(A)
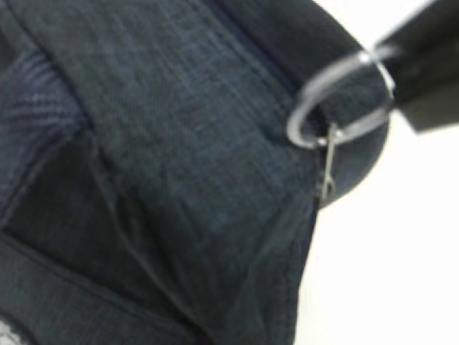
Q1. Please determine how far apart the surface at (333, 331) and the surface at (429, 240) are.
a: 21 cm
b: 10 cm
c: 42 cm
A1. b

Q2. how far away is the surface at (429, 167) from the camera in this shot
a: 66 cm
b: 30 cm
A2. b

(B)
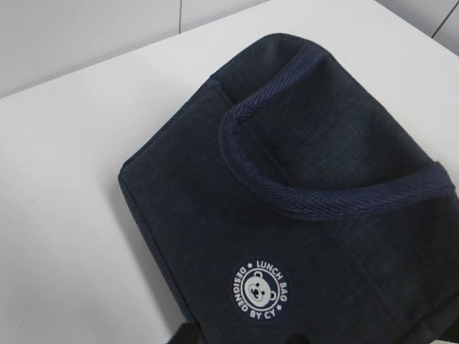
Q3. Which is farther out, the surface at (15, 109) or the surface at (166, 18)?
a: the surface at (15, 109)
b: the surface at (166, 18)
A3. b

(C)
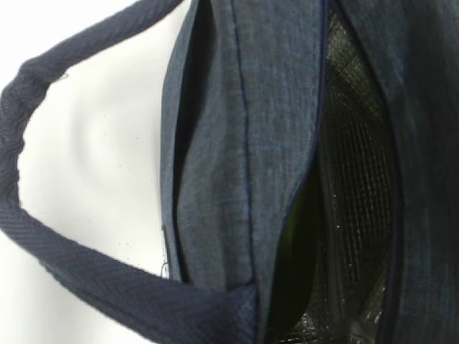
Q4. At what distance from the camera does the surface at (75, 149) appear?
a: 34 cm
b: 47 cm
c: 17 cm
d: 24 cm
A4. a

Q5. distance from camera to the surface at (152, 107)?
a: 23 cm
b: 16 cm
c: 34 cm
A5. c

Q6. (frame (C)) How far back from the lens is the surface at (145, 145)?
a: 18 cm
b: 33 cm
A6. b

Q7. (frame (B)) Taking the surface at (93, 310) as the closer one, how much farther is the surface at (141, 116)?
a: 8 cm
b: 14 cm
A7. a

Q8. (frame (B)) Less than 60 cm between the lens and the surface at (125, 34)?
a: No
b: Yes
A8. b

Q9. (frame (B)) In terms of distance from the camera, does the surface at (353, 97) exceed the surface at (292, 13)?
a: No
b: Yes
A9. a

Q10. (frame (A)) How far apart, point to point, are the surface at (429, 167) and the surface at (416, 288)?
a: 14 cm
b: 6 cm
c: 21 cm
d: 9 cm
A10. d

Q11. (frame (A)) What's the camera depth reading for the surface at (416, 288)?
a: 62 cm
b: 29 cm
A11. b

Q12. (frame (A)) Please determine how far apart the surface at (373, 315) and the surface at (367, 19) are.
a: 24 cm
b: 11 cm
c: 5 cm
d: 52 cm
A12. a

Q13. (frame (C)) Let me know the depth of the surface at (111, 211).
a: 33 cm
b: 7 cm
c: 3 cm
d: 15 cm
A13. a

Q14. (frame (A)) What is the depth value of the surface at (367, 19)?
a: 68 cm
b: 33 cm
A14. b

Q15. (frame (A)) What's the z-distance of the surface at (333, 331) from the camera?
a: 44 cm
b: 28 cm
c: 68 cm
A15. b

